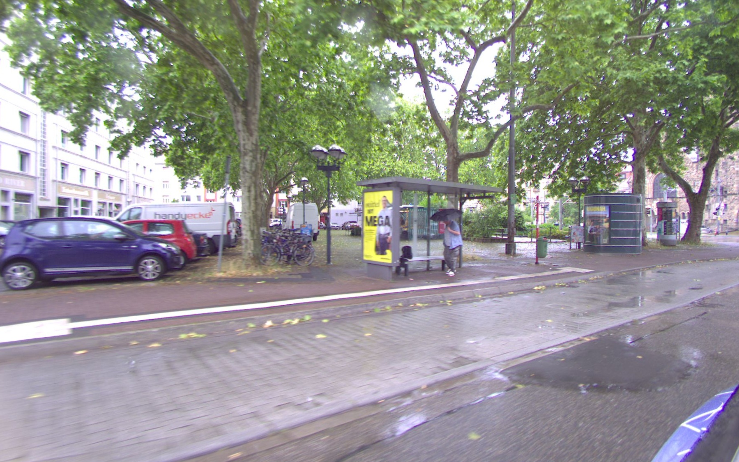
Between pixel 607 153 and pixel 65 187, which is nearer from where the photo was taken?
pixel 607 153

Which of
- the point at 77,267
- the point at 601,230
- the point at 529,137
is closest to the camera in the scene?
the point at 77,267

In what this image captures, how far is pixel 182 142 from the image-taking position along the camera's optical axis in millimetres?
31882

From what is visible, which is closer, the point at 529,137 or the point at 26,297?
the point at 26,297

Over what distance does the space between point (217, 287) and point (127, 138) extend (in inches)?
972

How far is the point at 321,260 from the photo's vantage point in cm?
1521

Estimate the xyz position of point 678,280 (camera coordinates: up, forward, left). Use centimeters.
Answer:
(-140, 1198, -903)

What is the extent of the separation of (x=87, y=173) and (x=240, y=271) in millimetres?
43100

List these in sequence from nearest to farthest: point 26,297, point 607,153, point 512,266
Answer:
point 26,297, point 512,266, point 607,153

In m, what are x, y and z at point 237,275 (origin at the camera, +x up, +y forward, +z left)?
(-1.06, 10.15, 3.28)

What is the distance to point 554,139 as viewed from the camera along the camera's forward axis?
23.8 metres

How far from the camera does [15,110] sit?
102ft

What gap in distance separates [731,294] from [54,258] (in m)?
15.4

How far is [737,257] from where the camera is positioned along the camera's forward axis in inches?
781

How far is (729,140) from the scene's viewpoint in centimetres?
3222

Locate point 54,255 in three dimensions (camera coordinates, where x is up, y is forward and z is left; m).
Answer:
(-0.50, 8.60, 6.68)

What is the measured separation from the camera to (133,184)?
58.4 meters

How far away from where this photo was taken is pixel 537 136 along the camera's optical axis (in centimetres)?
2533

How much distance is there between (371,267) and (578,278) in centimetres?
638

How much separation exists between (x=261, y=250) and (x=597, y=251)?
49.2 ft

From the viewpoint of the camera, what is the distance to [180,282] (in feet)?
29.2

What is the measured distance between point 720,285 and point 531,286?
539cm

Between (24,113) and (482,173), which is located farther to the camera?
(482,173)
